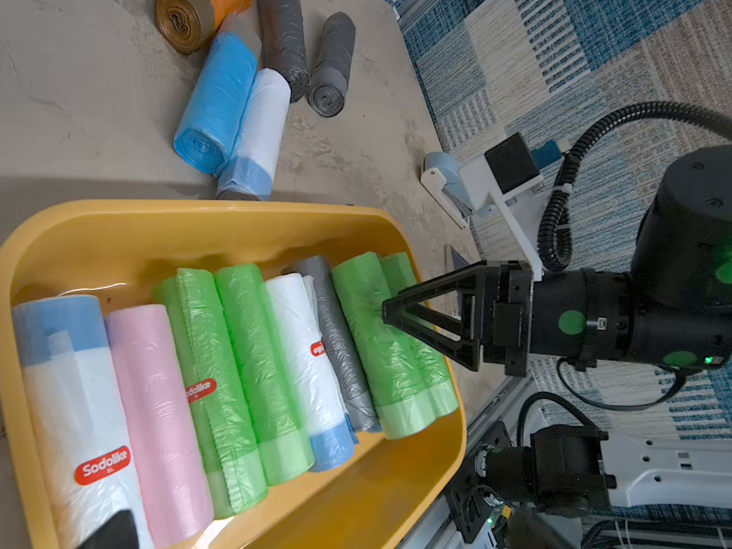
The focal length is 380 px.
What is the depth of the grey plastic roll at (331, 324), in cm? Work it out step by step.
True span ≈ 15.3 cm
Edges: (303, 259), (378, 431)
Apparent span = √((378 - 303)² + (431 - 259)²) = 188 px
Distance from the camera = focal length · true span / apparent span = 380 · 15.3 / 188 = 30.9 cm
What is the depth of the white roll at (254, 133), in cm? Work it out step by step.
True span ≈ 3.7 cm
Edges: (239, 130), (281, 139)
Apparent span = √((281 - 239)² + (139 - 130)²) = 43 px
Distance from the camera = focal length · true span / apparent span = 380 · 3.7 / 43 = 32.7 cm
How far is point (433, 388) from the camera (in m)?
0.34
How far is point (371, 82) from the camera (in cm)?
58.8
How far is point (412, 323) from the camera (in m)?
0.29
